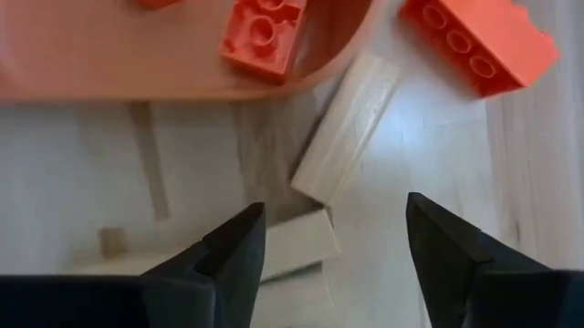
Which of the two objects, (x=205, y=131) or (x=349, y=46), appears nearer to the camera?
(x=349, y=46)

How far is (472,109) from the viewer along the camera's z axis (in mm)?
153

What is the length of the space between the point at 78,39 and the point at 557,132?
258 millimetres

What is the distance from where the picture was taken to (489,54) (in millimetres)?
123

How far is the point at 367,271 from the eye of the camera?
0.532 feet

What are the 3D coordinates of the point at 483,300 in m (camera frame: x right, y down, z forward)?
(0.043, 0.031, 0.067)

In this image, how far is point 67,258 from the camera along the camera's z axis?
0.172 metres

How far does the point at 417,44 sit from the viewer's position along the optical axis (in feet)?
0.498

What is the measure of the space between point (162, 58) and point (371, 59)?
0.108 meters

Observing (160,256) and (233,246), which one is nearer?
(233,246)

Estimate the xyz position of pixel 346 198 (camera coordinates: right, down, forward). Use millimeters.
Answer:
(27, 18, 160)

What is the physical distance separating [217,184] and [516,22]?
0.513 ft

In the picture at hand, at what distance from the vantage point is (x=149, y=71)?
157mm

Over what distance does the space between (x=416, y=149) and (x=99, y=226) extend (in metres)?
0.183

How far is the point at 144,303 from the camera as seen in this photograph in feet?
0.116

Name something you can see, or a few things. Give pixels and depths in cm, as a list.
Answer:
- orange brick (479,41): 12.1 cm
- pale wooden blocks (347,128): 14.8 cm

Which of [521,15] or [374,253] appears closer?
[521,15]

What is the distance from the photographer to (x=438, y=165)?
15.6 centimetres
